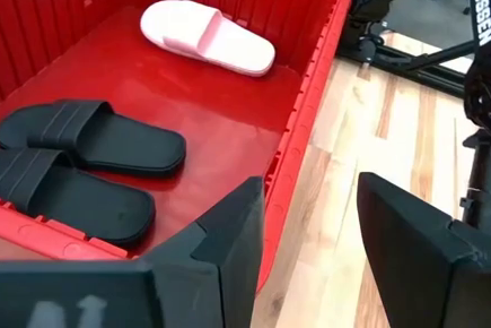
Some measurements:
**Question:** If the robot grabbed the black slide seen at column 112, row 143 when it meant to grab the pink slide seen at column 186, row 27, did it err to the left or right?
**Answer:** Left

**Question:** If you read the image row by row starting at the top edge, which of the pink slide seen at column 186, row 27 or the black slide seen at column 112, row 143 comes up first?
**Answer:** The pink slide

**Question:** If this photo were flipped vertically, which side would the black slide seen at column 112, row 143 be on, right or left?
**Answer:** Left

